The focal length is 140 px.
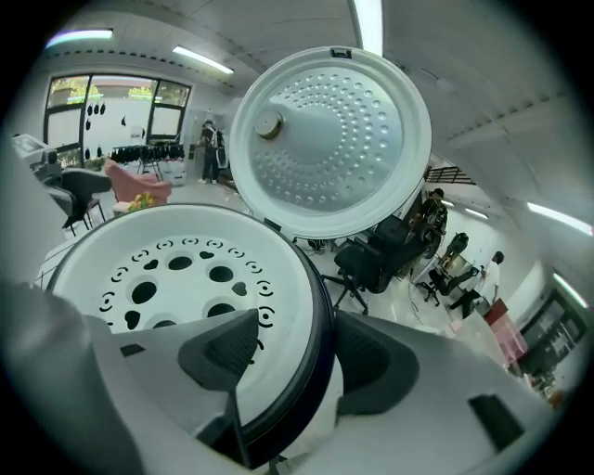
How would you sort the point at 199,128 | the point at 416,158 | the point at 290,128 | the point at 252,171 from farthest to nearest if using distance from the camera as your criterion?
the point at 199,128 > the point at 252,171 > the point at 290,128 > the point at 416,158

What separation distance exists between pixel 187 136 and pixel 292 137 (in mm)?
4364

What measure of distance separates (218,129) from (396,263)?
4875mm

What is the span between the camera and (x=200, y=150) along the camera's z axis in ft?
9.297

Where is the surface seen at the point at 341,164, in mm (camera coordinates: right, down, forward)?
(51, -92, 149)

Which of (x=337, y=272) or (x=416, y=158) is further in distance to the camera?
(x=337, y=272)

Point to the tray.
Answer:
[176,270]

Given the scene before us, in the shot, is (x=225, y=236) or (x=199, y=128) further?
(x=199, y=128)

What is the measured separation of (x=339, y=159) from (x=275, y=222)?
0.115 metres

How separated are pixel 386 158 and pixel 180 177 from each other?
376.5cm

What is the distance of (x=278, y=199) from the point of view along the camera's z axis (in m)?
0.194

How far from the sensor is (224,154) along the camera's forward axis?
3.299 m

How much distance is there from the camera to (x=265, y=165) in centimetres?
18.8

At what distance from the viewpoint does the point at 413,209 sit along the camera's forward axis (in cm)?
415.3

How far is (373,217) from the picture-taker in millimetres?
142

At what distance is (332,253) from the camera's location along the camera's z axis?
2258 millimetres

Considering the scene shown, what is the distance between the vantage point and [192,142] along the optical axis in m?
2.606

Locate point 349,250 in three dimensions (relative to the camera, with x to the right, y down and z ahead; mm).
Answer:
(576, 99, 1524)
